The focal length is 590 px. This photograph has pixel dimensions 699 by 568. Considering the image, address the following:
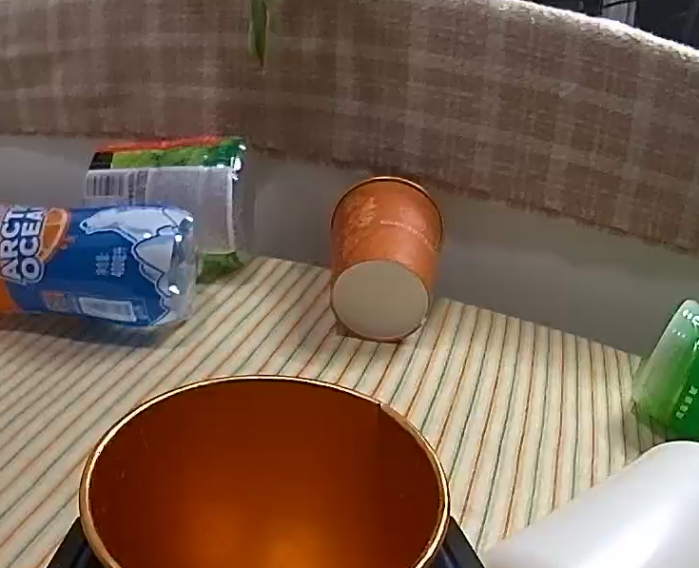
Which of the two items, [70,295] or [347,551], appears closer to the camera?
[347,551]

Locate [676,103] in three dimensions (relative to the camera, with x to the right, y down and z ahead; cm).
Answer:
(20.6, -11.9, 31.4)

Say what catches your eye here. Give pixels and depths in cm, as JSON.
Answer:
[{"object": "plaid-covered backrest", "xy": [468, 76], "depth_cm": 34.8}, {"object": "white cup", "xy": [649, 552], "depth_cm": 12.3}]

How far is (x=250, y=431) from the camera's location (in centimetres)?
13.5

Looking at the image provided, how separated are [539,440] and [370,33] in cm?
26.2

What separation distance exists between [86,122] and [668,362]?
1.455ft

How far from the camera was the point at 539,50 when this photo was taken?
0.329 m

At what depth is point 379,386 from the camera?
11.16 inches

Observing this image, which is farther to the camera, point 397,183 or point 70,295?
point 397,183

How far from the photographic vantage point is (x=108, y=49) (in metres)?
0.402

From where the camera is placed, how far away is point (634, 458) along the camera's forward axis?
259 mm

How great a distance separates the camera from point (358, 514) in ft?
0.431

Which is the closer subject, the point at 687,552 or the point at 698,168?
the point at 687,552

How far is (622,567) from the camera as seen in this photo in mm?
119

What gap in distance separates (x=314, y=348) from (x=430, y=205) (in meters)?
0.117

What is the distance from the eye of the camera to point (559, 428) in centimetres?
27.2

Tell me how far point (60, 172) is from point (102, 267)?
254 millimetres

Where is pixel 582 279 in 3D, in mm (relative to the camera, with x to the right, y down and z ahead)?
(159, -7, 378)
